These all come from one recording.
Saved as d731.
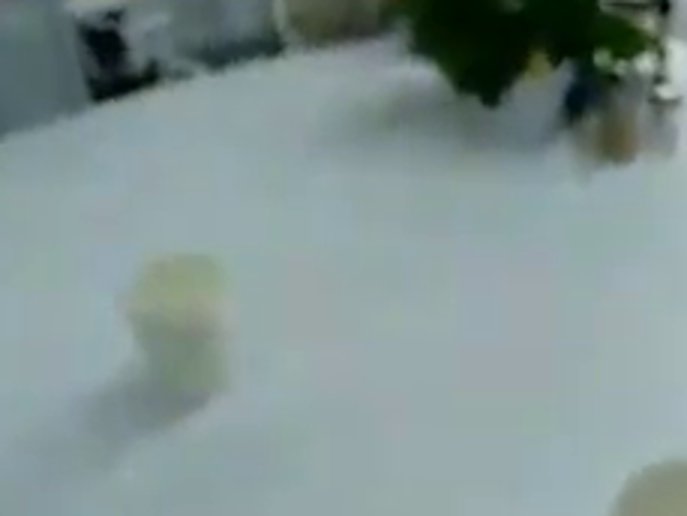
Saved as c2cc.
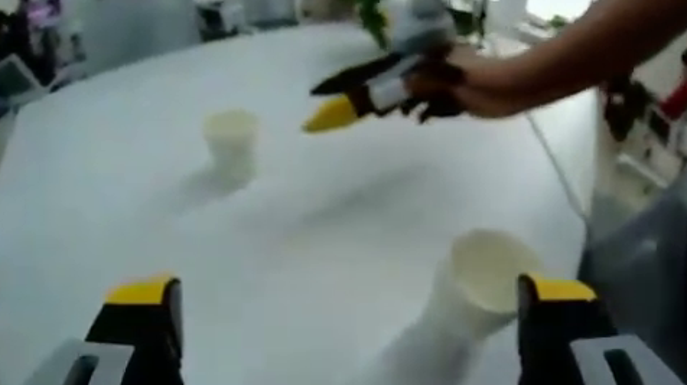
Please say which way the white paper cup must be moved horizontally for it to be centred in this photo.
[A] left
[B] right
[B]
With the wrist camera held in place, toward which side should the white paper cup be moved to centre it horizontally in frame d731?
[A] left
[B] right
[B]
